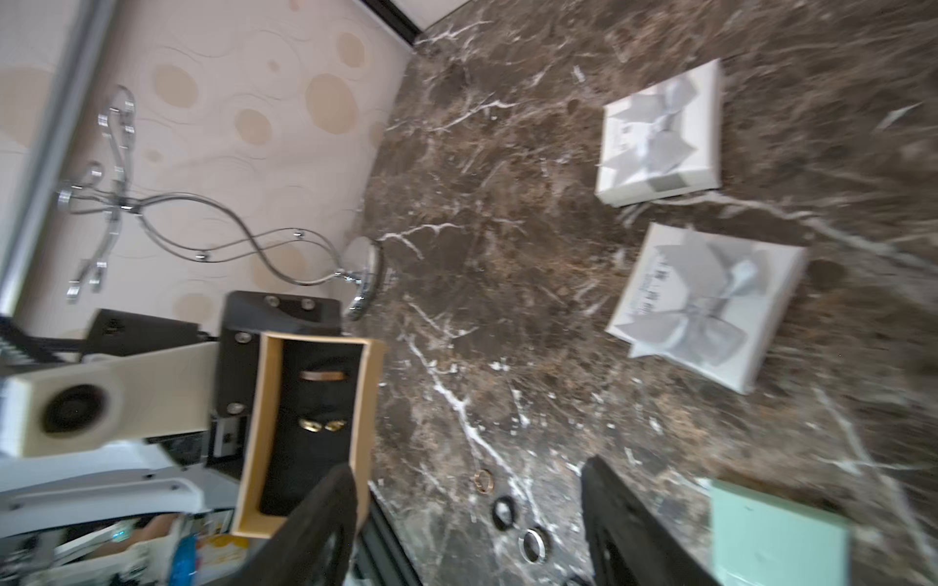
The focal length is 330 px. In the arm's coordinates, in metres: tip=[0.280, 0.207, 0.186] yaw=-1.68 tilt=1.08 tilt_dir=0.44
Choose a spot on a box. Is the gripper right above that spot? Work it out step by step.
Box: at (659, 157)
Where the gripper would land: (662, 457)
Offset right in the picture ≈ 0.047 m
Offset up in the picture ≈ 0.172 m
Picture right, in the arm's axes = (cos(yaw), sin(yaw)) = (cos(-1.68), sin(-1.68)) = (-0.109, -0.994)
Picture up, in the arm's axes = (-sin(yaw), cos(yaw)) = (0.994, -0.109)
Move = offset right * picture right + offset up * picture up = 0.047 * (-0.109, -0.994) + 0.172 * (0.994, -0.109) = (0.166, -0.065) m
Goal = tip + move = (0.280, 0.207) + (0.166, -0.065) = (0.446, 0.142) m
Distance to move = sqrt(0.166^2 + (-0.065)^2) = 0.178 m
Lined up (within 0.02 m)? 0.178 >= 0.02, so no
